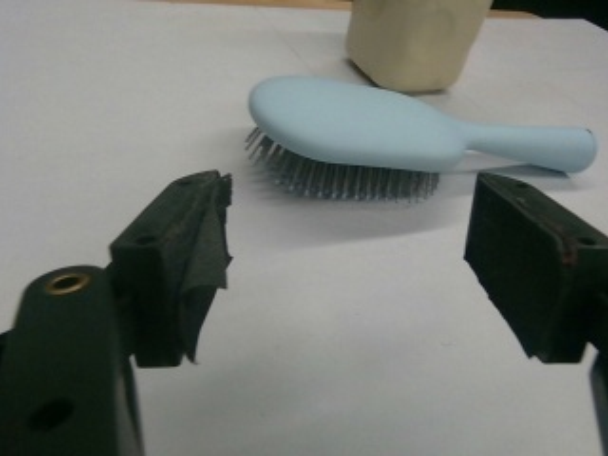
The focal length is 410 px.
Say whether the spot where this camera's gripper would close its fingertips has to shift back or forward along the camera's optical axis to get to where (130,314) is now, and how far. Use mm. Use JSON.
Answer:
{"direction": "back", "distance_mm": 31}

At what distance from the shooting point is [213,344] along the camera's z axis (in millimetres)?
151

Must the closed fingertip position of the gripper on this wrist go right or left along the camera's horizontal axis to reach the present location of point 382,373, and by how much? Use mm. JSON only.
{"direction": "right", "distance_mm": 19}

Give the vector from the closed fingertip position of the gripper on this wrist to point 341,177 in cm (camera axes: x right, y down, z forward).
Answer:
(0.9, -2.2, 10.6)

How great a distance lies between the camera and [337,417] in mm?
138

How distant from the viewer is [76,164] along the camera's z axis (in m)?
0.210

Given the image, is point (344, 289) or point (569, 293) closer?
point (569, 293)

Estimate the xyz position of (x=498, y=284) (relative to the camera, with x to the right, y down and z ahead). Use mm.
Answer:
(45, 13, 93)

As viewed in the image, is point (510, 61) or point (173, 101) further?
point (510, 61)

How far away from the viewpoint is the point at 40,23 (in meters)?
0.317

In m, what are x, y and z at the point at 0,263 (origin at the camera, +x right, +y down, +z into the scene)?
(-0.115, 0.014, 0.163)

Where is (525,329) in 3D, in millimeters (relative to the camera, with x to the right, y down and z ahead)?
(47, 21, 84)

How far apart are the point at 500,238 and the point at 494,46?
0.456 metres

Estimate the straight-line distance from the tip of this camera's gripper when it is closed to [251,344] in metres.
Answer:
0.073

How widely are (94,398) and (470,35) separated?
1.095 feet

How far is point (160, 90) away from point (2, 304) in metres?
0.171

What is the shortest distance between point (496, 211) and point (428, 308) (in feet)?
0.302

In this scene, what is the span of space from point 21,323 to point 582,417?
180mm

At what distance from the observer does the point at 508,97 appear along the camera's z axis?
1.168 feet

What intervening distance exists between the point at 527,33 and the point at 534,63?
0.127 meters

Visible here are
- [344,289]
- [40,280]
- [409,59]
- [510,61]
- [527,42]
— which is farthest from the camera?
[527,42]

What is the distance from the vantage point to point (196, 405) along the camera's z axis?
13.5cm

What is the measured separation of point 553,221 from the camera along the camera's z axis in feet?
0.264

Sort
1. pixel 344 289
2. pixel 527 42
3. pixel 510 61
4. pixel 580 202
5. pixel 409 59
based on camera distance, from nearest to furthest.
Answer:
pixel 344 289
pixel 580 202
pixel 409 59
pixel 510 61
pixel 527 42

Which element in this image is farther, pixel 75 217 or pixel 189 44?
pixel 189 44

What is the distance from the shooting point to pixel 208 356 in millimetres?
148

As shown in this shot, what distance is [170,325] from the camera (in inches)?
3.09
